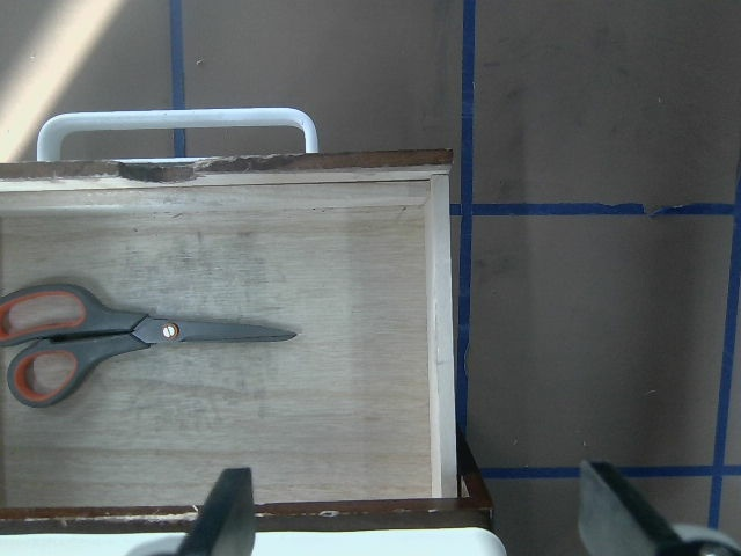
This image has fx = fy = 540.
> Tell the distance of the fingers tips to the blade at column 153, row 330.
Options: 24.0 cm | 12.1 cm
24.0 cm
